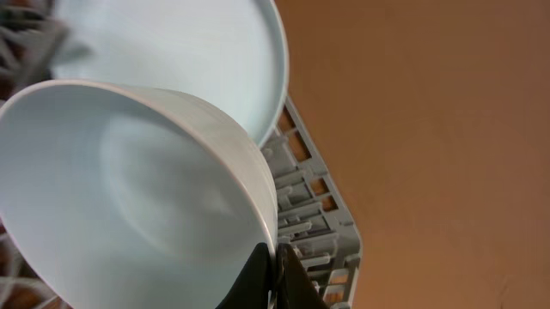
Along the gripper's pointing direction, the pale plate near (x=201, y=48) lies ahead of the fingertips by 6 in.
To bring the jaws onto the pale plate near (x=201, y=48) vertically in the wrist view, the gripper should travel 2 in up.
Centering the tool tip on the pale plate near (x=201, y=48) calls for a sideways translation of 2 in left.
